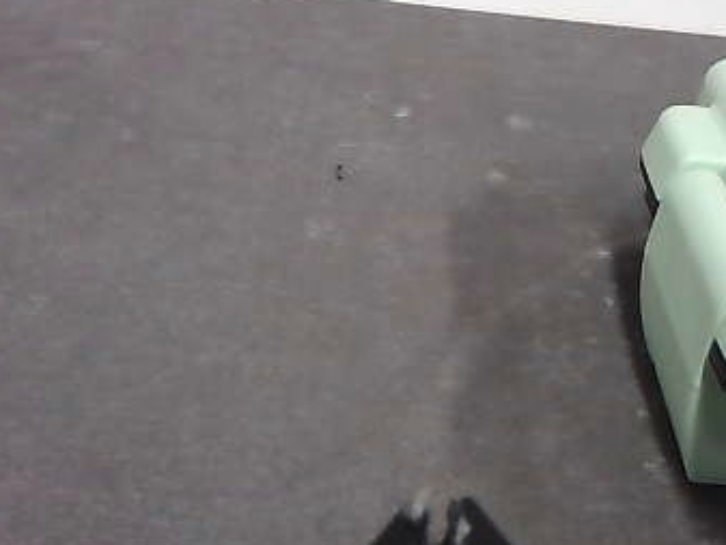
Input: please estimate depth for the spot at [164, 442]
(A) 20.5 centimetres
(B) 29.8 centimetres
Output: (B)
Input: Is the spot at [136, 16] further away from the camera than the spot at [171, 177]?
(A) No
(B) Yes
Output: (B)
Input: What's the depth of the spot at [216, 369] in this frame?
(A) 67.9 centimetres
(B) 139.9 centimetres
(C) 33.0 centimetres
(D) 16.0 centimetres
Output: (C)
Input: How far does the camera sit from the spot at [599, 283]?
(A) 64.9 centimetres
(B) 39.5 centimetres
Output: (B)
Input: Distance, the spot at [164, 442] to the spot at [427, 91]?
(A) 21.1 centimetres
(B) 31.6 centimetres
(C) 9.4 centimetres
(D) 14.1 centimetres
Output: (B)
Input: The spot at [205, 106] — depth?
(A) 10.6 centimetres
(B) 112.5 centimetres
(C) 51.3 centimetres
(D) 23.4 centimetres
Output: (C)
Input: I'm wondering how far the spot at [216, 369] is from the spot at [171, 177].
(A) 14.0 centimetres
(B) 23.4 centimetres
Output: (A)
